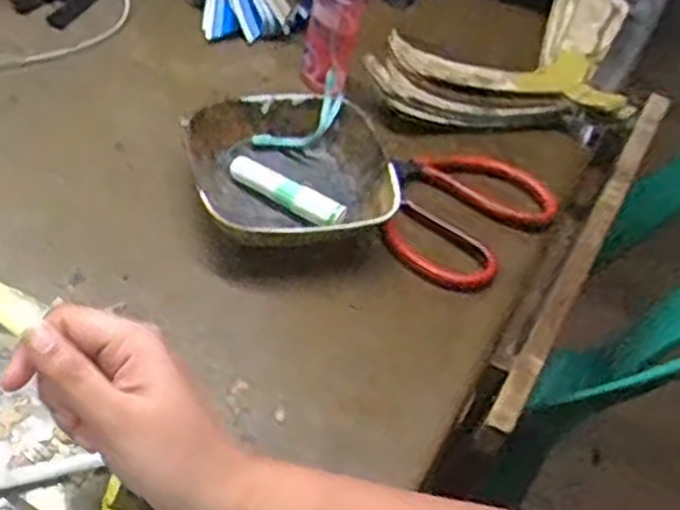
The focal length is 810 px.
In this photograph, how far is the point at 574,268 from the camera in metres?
0.625

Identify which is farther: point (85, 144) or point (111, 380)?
point (85, 144)

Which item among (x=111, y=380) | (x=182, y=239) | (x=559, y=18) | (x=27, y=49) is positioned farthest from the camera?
(x=559, y=18)

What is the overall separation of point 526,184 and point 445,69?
0.350 feet

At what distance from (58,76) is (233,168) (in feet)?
0.584

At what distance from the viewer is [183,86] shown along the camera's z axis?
65.8 centimetres

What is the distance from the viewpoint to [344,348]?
0.501m

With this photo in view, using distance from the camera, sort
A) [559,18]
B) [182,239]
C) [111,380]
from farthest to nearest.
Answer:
[559,18]
[182,239]
[111,380]

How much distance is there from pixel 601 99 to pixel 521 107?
0.168 feet

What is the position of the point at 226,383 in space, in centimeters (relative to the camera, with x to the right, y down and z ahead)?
(-6.6, 7.4, 46.4)

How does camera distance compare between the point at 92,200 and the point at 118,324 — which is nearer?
the point at 118,324

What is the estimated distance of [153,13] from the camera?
720mm

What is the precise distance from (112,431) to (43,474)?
102mm

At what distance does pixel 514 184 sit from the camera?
2.083ft

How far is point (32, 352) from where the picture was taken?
12.69 inches

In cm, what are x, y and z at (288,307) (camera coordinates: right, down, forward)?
(-3.5, 3.3, 51.6)

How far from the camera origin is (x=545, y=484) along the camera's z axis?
4.690 ft

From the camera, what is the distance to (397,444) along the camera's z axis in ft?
1.516

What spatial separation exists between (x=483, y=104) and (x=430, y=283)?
17.9 cm

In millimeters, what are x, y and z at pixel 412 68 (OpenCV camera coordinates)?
(45, -136, 657)

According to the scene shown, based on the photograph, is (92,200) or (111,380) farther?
(92,200)

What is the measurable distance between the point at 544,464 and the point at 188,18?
1.006 m

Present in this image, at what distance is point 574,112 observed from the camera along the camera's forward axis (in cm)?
65.8
